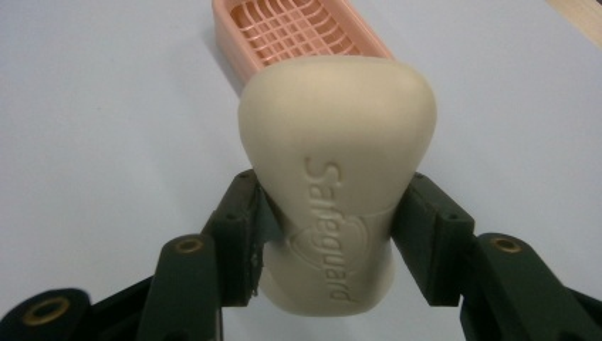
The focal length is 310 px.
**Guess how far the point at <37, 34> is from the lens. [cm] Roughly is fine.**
21 cm

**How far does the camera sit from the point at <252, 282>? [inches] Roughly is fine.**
3 in

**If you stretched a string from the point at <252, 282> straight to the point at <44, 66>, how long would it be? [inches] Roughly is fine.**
9 in

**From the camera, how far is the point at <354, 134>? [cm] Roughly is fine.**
7 cm

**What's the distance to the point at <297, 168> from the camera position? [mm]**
78 mm

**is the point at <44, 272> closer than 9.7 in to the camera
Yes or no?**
yes

